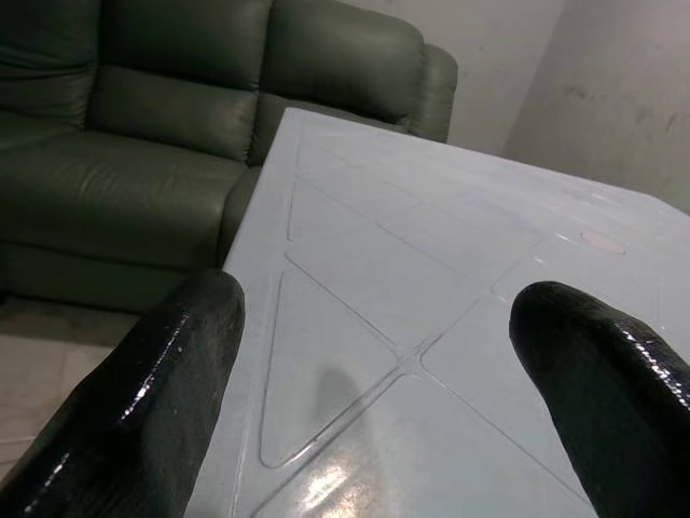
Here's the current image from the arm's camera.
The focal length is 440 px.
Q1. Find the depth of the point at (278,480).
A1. About 14.3 cm

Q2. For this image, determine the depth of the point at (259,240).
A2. About 28.9 cm

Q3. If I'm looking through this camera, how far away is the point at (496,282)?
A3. About 32.7 cm

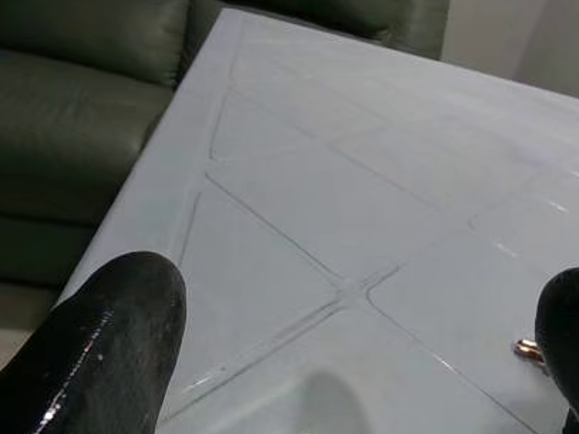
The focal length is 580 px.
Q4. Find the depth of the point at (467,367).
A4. About 20.1 cm

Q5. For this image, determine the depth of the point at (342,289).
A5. About 22.6 cm

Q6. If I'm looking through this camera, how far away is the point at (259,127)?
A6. About 37.3 cm

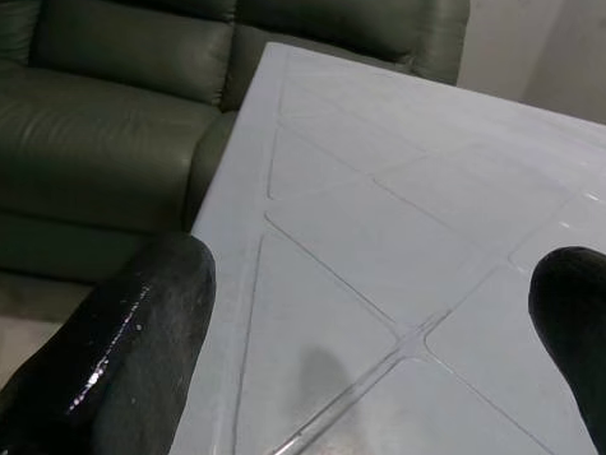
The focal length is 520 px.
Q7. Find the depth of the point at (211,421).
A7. About 16.1 cm

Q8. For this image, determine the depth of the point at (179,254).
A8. About 9.2 cm

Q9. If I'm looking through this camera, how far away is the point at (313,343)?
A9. About 20.1 cm

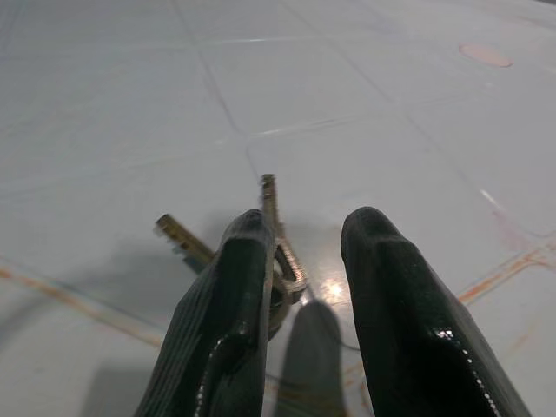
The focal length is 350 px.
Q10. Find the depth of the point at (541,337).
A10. About 12.2 cm

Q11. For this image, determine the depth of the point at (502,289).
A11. About 13.4 cm

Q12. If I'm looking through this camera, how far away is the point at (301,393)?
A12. About 9.4 cm

